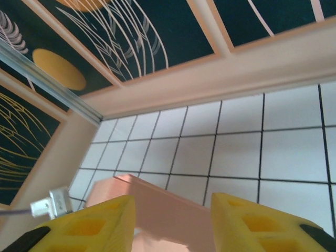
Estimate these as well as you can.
Where along the depth axis is the spot at <312, 153>, counting from the camera?
approx. 13.5 inches
Camera-to-raised panel at <157, 202> range?
approx. 7.3 inches
Give me the range from the camera to the spot at <14, 98>.
approx. 26.1 inches
How far do you reckon the spot at <312, 153> is from the raised panel at <157, 202>?
approx. 11.6 inches
The spot at <33, 102> is how far from the camera?
approx. 27.7 inches
Please report the distance between the lens and the spot at <113, 34>.
approx. 19.0 inches
What's the camera depth reading for the spot at <78, 232>?
approx. 2.7 inches
what is distance between the spot at <113, 34> and the spot at <14, 98>
approx. 16.8 inches
